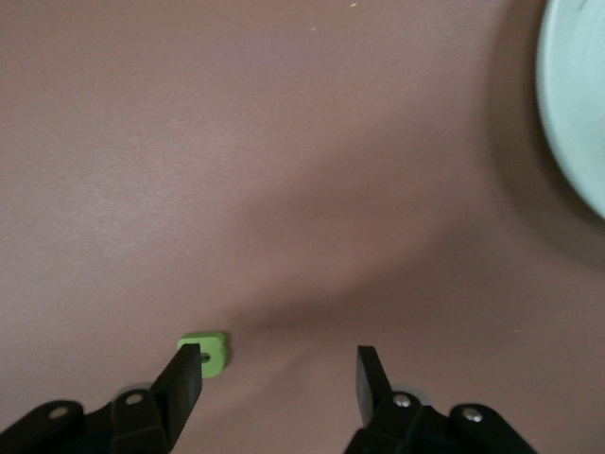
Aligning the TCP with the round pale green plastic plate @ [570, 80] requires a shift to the right.
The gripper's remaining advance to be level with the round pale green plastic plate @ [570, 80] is 0.036 m.
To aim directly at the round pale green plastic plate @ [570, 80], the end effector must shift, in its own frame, up.
